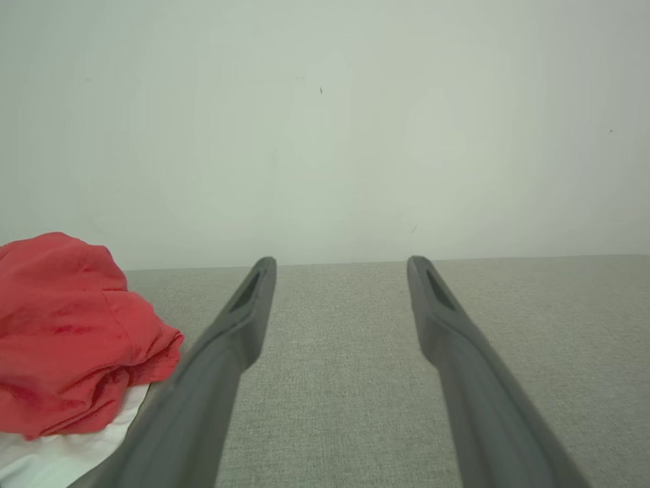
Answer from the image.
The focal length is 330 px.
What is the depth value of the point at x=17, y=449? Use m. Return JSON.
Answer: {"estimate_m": 0.202}
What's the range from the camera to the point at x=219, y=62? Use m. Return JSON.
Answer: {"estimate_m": 0.528}
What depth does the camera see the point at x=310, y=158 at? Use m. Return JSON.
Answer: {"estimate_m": 0.585}
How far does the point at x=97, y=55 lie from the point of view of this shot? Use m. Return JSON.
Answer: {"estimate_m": 0.513}
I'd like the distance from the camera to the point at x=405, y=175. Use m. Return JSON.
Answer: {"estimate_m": 0.608}
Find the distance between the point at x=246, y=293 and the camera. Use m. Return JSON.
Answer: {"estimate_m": 0.092}
